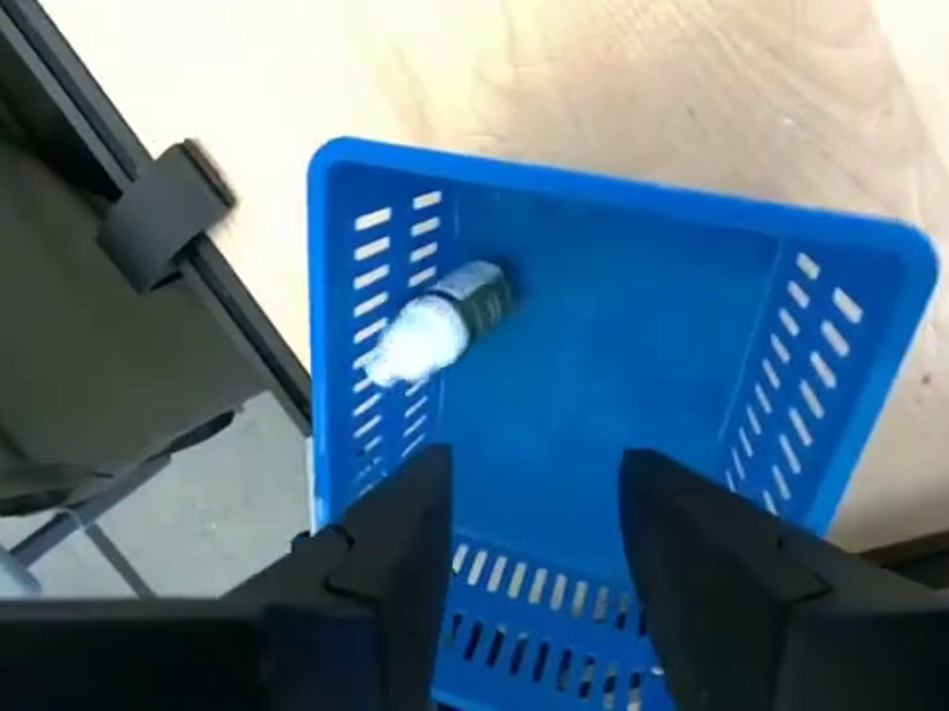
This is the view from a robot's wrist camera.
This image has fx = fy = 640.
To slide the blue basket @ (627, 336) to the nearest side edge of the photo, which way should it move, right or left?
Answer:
Right
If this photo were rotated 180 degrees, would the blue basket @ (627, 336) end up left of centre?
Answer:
Yes
